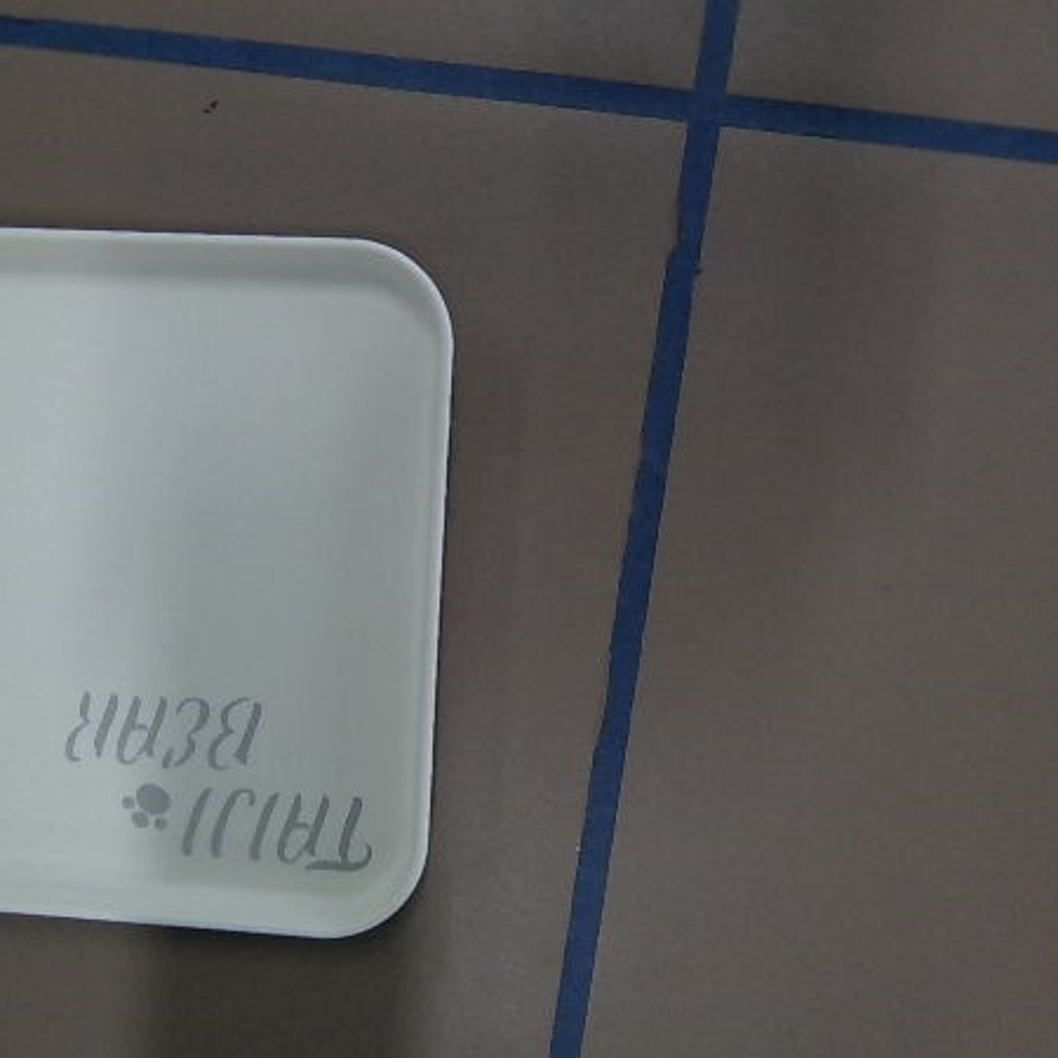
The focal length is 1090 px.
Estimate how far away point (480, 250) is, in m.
0.350
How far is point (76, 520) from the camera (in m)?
0.359
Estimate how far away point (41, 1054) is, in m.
0.367
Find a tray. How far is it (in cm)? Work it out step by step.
Position in the image: (88, 499)
Endpoints: (70, 915), (92, 233)
Apparent size = √((92 - 70)² + (915 - 233)²) = 682 px
True size ≈ 22.3 cm
Distance from the camera = focal length · true size / apparent size = 1090 · 22.3 / 682 = 35.6 cm
